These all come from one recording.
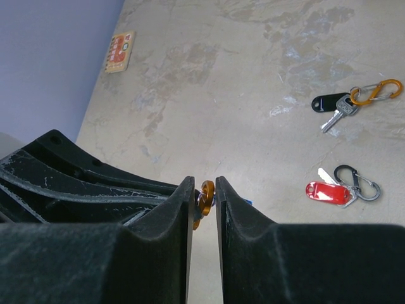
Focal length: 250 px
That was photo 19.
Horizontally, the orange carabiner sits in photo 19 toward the right.
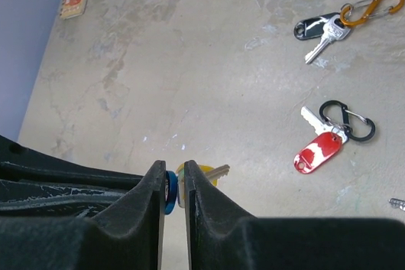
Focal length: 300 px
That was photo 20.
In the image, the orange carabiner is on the right.
